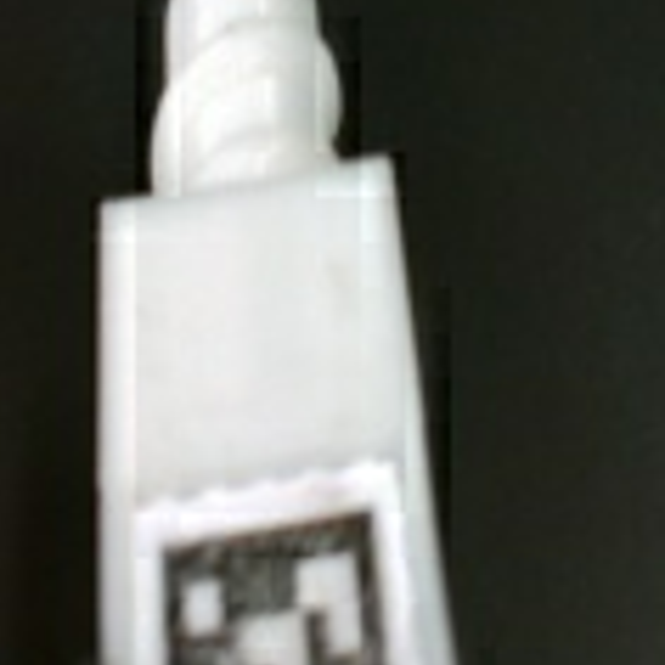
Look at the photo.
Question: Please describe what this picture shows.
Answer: The picture is a blurry close-up of a pale, flat-faced object with a ridged, rounded section at its top and a black-and-white square-patterned marker on its lower part, set against a dark background.

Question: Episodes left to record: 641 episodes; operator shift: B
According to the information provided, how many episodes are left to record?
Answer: There are 641 episodes left to record.

Question: depth from camera for pixel <639, 402>
Give it in centimetres. Roughly is fine.
Answer: Approximately 12 cm.

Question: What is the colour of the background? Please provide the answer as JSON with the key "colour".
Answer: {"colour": "black"}

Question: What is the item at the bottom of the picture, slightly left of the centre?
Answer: It is a square-patterned marker resembling a fiducial tag.

